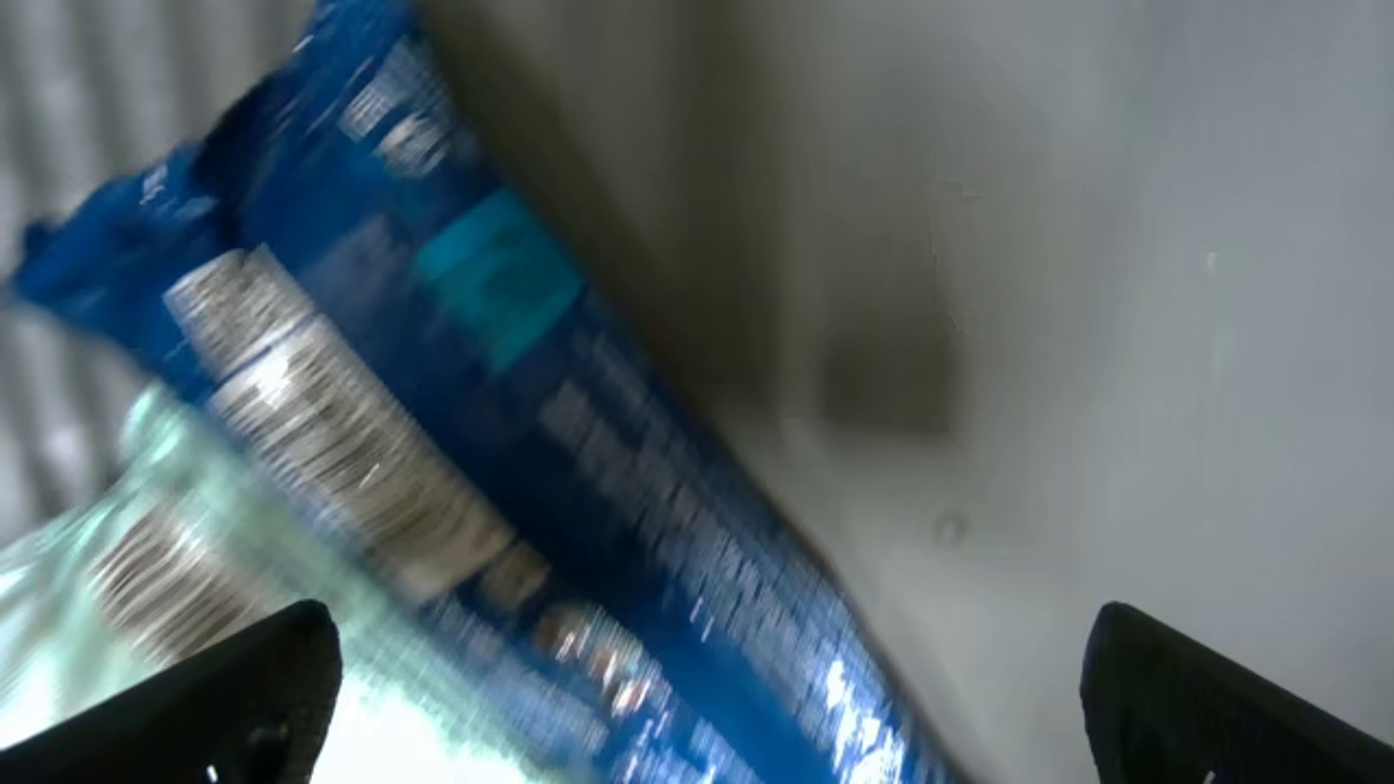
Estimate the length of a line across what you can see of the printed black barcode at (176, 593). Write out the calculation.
Real size ≈ 1.6 cm
Endpoints: (135, 637), (212, 557)
Apparent size = √((212 − 135)² + (637 − 557)²) = 111 px
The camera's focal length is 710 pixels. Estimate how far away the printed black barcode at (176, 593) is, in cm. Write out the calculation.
Distance from the camera = focal length × real size / apparent size = 710 × 1.6 / 111 = 10.2 cm
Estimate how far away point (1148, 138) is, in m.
0.117
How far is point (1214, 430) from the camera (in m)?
0.134
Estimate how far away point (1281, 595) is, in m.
0.146
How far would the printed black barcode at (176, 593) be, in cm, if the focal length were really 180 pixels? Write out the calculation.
Distance from the camera = focal length × real size / apparent size = 180 × 1.6 / 111 = 2.6 cm
